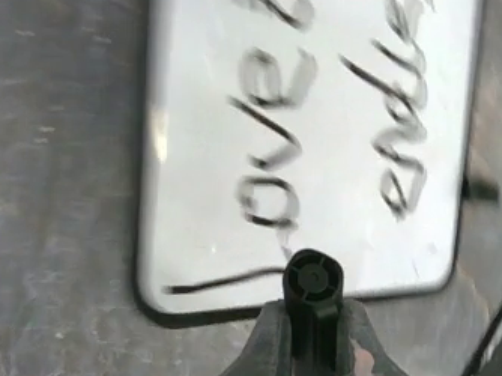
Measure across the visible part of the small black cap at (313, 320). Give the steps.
Actual size ~ 1.0 cm
Edge pixels: (290, 320), (341, 320)
Apparent size = 341 - 290 = 51 px
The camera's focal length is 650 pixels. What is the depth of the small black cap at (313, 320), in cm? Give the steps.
Distance from the camera = focal length * actual size / apparent size = 650 * 1.0 / 51 = 12.7 cm
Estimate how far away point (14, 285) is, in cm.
38.1
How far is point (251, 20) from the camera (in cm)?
25.0
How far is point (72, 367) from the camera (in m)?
0.388
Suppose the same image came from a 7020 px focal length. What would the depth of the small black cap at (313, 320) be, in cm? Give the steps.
Distance from the camera = focal length * actual size / apparent size = 7020 * 1.0 / 51 = 137.6 cm
